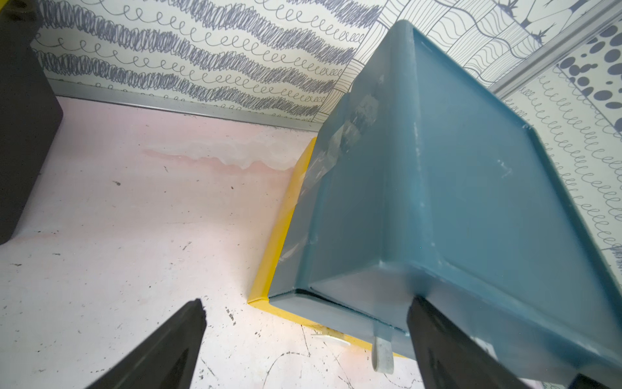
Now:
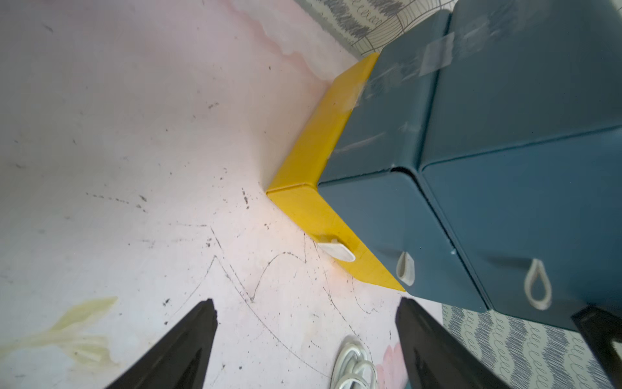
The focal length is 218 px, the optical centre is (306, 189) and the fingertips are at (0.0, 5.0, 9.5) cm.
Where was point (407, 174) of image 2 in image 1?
[306, 294]
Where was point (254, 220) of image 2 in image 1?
[244, 333]
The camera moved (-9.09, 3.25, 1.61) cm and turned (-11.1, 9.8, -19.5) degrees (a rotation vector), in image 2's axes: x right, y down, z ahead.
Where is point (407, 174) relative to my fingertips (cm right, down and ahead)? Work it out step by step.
Same point in image 1: (306, 294)
Lens distortion: small
Corrected for the turn = (306, 294) rotated by (11.1, -9.8, 19.5) degrees = (243, 237)
Parallax in x = 243 - 407 = -164 px
Pixels from centre = 243 - 306 = -63 px
Depth = (focal length * move right - pixels from centre * move ahead) / parallax = (218 * (-9.09) - (-63) * 1.61) / (-164) = (-1981.62 - (-101.43)) / (-164) = -1880.19 / (-164) = 11.5 cm
Right of the camera = (x - centre x) * depth / focal length = (407 - 306) * 11.5 / 218 = 5.3 cm
Down from the camera = (y - centre y) * depth / focal length = (174 - 189) * 11.5 / 218 = -0.8 cm
From the fingertips = (right, down, depth) - fingertips = (5.3, -0.8, 11.5) - (0.0, 5.0, 9.5) = (5.3, -5.8, 2.0) cm
Between the fingers? no
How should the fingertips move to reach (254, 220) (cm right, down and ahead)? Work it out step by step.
Same point in image 1: (244, 333)
Lens distortion: small
Corrected for the turn = (244, 333) rotated by (11.1, -9.8, 19.5) degrees = (172, 254)
Parallax in x = 172 - 254 = -82 px
Pixels from centre = 172 - 306 = -134 px
Depth = (focal length * move right - pixels from centre * move ahead) / parallax = (218 * (-9.09) - (-134) * 1.61) / (-82) = (-1981.62 - (-215.74)) / (-82) = -1765.88 / (-82) = 21.5 cm
Right of the camera: about -5.1 cm
Down from the camera: about 2.9 cm
From the fingertips = (right, down, depth) - fingertips = (-5.1, 2.9, 21.5) - (0.0, 5.0, 9.5) = (-5.1, -2.1, 12.0) cm
Between the fingers? no
